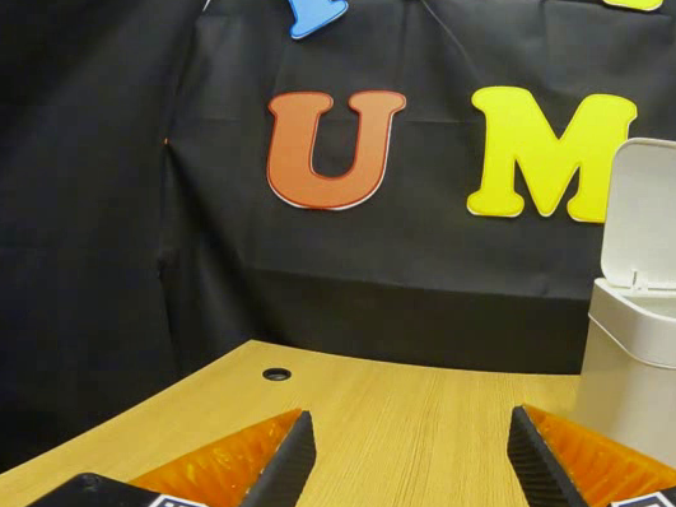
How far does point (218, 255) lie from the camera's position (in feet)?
2.787

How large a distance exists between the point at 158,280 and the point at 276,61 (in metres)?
0.609

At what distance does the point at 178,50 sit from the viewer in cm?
82.0

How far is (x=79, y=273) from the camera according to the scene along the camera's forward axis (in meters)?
0.715

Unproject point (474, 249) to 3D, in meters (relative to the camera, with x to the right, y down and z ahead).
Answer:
(0.249, -0.009, 0.716)

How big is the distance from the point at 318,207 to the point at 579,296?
535 millimetres

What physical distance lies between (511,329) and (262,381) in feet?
1.507

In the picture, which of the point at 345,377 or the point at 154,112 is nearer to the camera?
the point at 345,377

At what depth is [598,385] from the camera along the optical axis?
1.070 ft

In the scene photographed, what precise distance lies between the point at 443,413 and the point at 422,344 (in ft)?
0.684

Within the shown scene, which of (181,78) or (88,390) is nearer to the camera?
(88,390)

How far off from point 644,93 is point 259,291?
36.40 inches

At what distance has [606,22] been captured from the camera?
1.974 feet

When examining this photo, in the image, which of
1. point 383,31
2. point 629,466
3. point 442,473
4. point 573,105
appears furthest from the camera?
point 383,31

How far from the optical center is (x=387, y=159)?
0.755 m

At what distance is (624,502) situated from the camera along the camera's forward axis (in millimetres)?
59

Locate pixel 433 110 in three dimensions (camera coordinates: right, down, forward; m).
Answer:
(0.177, -0.319, 0.734)

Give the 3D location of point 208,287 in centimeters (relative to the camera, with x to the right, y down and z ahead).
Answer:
(-28.7, 8.2, 86.1)

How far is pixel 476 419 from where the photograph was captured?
52.7cm

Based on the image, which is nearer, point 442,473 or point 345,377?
point 442,473

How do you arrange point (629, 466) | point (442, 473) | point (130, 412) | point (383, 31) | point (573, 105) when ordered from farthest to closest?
point (383, 31) → point (573, 105) → point (130, 412) → point (442, 473) → point (629, 466)

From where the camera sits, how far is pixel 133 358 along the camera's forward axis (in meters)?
0.823

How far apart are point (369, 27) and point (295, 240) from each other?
1.760 feet
